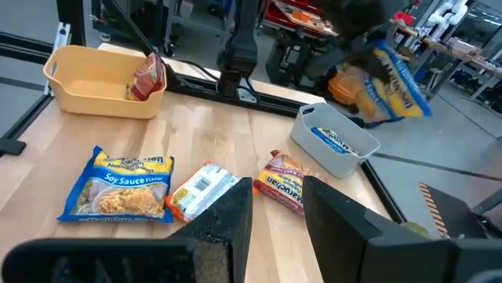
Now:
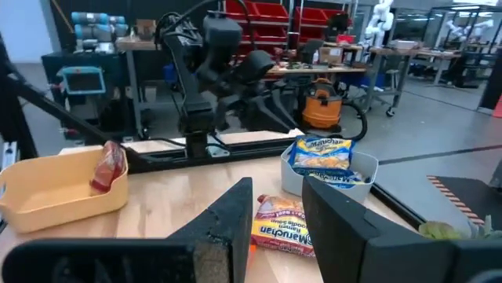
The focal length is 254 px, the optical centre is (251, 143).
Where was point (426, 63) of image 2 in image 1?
[473, 73]
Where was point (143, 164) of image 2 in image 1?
[176, 84]
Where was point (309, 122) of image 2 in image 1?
[331, 93]
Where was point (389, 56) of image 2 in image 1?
[440, 54]
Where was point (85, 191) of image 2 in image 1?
[121, 93]
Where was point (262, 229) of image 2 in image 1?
[268, 179]
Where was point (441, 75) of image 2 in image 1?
[482, 92]
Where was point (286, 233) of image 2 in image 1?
[288, 190]
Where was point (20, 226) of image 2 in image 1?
[64, 104]
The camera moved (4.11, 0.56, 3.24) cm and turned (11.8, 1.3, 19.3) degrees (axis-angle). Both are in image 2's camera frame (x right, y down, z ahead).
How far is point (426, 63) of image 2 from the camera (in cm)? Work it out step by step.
Same point in image 1: (473, 73)
Lens distortion: small
Without the rotation = (473, 73) rotated by (-11.8, -1.3, -19.3) degrees = (426, 64)
Disparity in y = 64 - 63 = 1 px, too small to triangulate
Depth ≈ 560.0 cm
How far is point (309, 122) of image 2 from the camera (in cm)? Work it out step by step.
Same point in image 1: (331, 93)
Lens distortion: small
Without the rotation = (331, 93) rotated by (-11.8, -1.3, -19.3) degrees = (311, 123)
Disparity in x = 311 - 309 = 2 px, too small to triangulate
Depth ≈ 307.7 cm
